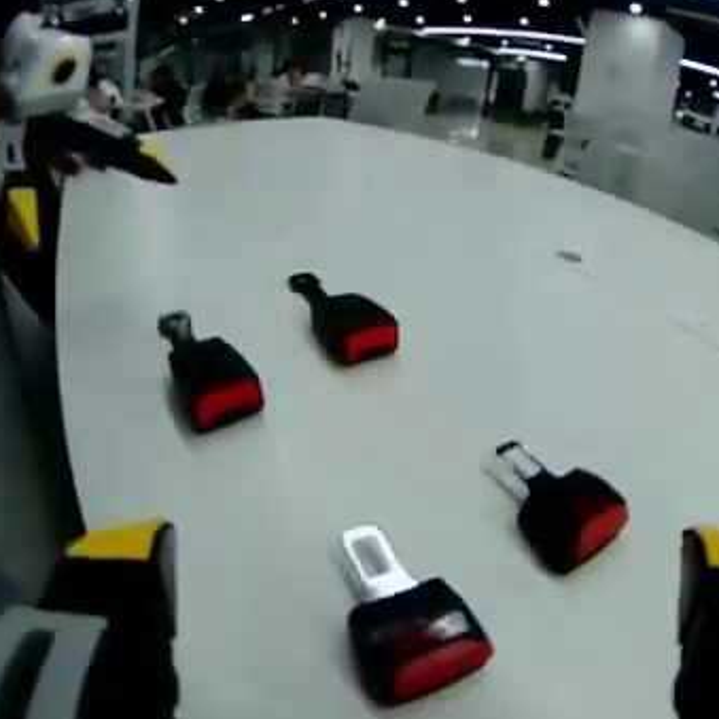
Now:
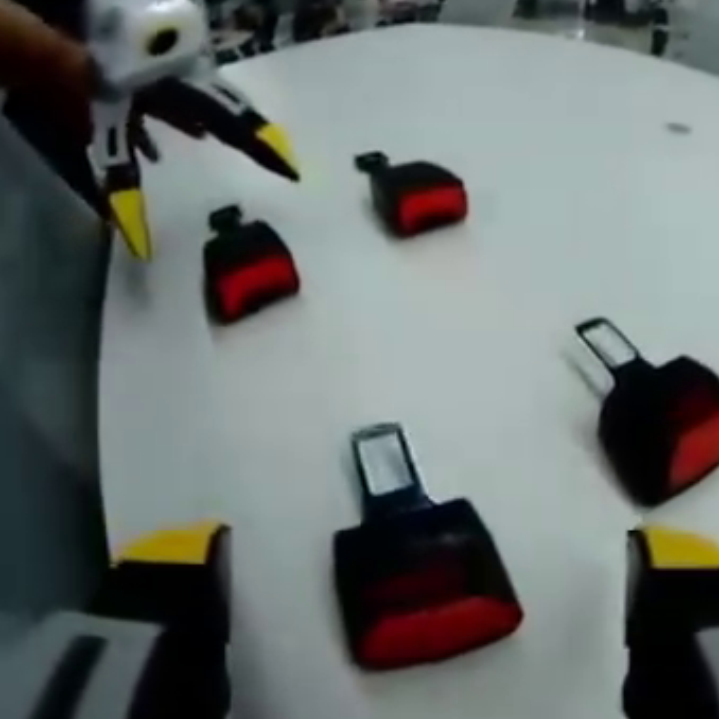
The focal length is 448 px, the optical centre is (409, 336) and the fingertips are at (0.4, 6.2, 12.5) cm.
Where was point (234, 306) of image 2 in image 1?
[207, 419]
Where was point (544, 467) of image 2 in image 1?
[482, 554]
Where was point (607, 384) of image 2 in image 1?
[523, 492]
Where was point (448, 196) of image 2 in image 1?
[385, 333]
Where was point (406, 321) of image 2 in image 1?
[359, 442]
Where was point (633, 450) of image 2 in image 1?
[546, 537]
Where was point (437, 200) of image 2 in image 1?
[376, 337]
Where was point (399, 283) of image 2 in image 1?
[345, 408]
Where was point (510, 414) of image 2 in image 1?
[451, 517]
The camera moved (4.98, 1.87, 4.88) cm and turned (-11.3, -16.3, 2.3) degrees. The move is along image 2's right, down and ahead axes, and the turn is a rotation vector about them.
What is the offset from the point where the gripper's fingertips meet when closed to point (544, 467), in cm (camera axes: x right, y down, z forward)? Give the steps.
Same point in image 1: (482, 554)
Lens distortion: significant, but it mostly cancels in the depth
Without the rotation = (482, 554) rotated by (11.3, 16.3, -2.3) degrees = (620, 461)
Parallax in x = 620 − 544 = 76 px
Pixels from centre = 620 − 409 = 211 px
Depth = (focal length × move right − pixels from centre × move ahead) ÷ parallax = (448 × 4.98 − 211 × 4.88) ÷ 76 = (2231.04 − 1029.68) ÷ 76 = 1201.36 ÷ 76 = 15.8 cm
Right of the camera ≈ 5.1 cm
Down from the camera ≈ 4.9 cm
From the fingertips = (right, down, depth) − fingertips = (5.1, 4.9, 15.8) − (0.4, 6.2, 12.5) = (4.7, -1.3, 3.3) cm
Between the fingers? no
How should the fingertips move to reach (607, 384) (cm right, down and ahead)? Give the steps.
Same point in image 1: (523, 492)
Lens distortion: too large to triangulate
Depth by eye ≈ 18.2 cm
Right of the camera ≈ 8.7 cm
Down from the camera ≈ 2.1 cm
From the fingertips = (right, down, depth) − fingertips = (8.7, 2.1, 18.2) − (0.4, 6.2, 12.5) = (8.3, -4.1, 5.7) cm
Between the fingers? no
